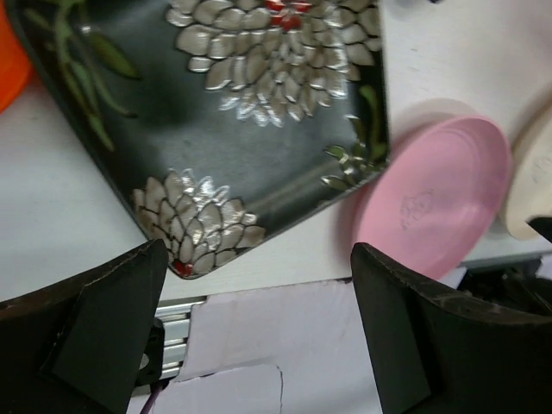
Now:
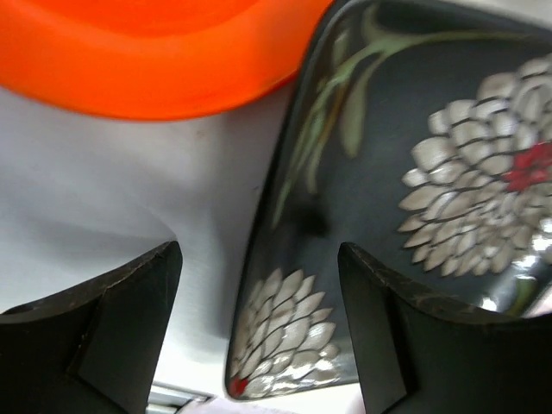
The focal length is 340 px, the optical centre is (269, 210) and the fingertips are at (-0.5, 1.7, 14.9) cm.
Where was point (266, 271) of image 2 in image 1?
[140, 182]
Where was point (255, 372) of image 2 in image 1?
[195, 255]
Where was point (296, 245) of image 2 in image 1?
[151, 155]
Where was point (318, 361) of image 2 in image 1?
[245, 230]
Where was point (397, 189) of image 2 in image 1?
[193, 78]
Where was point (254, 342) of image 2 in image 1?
[177, 235]
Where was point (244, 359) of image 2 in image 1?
[175, 248]
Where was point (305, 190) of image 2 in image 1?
[120, 114]
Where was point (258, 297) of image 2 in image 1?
[147, 201]
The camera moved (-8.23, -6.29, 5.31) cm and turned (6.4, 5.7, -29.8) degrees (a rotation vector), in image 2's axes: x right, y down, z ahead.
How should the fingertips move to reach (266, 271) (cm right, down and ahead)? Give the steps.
Same point in image 1: (140, 182)
Lens distortion: small
Corrected for the turn = (140, 182) rotated by (-6.4, -5.7, 29.8) degrees = (126, 147)
Parallax in x = 126 - 266 = -140 px
Pixels from centre = 126 - 269 = -143 px
Depth = (focal length × move right - pixels from centre × move ahead) / parallax = (340 × (-8.23) - (-143) × 5.31) / (-140) = (-2798.2 - (-759.33)) / (-140) = -2038.87 / (-140) = 14.6 cm
Right of the camera = (x - centre x) × depth / focal length = (266 - 269) × 14.6 / 340 = -0.1 cm
Down from the camera = (y - centre y) × depth / focal length = (271 - 210) × 14.6 / 340 = 2.6 cm
Offset = (right, down, depth) - fingertips = (-0.1, 2.6, 14.6) - (-0.5, 1.7, 14.9) = (0.4, 0.9, -0.3) cm
Between the fingers? yes
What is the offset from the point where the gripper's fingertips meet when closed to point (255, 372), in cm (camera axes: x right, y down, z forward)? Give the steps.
Same point in image 1: (195, 255)
Lens distortion: small
Corrected for the turn = (195, 255) rotated by (-6.4, -5.7, 29.8) degrees = (136, 241)
Parallax in y = 241 - 372 = -131 px
Pixels from centre = 241 - 210 = 31 px
Depth = (focal length × move down - pixels from centre × move ahead) / parallax = (340 × (-6.29) - 31 × 5.31) / (-131) = (-2138.6 - 164.61) / (-131) = -2303.21 / (-131) = 17.6 cm
Right of the camera = (x - centre x) × depth / focal length = (255 - 269) × 17.6 / 340 = -0.7 cm
Down from the camera = (y - centre y) × depth / focal length = (372 - 210) × 17.6 / 340 = 8.4 cm
Offset = (right, down, depth) - fingertips = (-0.7, 8.4, 17.6) - (-0.5, 1.7, 14.9) = (-0.2, 6.7, 2.7) cm
Between the fingers? no
